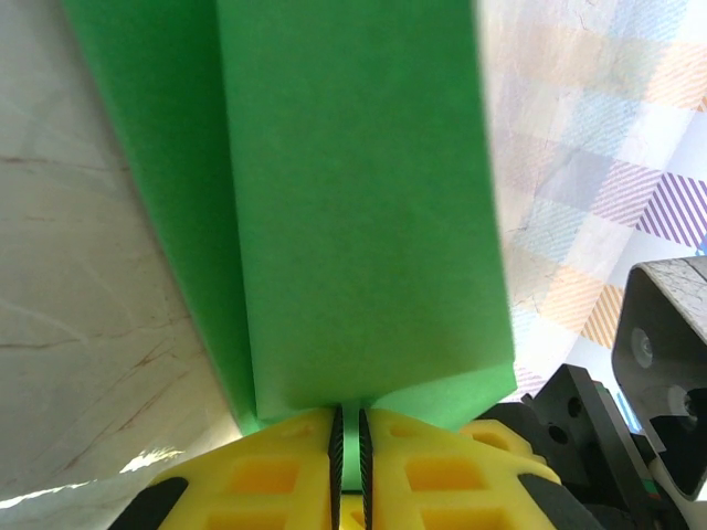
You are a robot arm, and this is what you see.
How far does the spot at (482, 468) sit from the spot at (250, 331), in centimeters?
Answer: roughly 4.5 centimeters
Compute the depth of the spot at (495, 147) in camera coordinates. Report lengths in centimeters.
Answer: roughly 13.5 centimeters
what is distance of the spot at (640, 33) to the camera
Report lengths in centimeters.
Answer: roughly 20.5 centimeters
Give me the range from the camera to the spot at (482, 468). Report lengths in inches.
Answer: roughly 2.6 inches
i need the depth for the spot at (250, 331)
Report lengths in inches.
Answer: roughly 3.2 inches
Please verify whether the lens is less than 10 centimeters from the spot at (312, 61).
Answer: yes
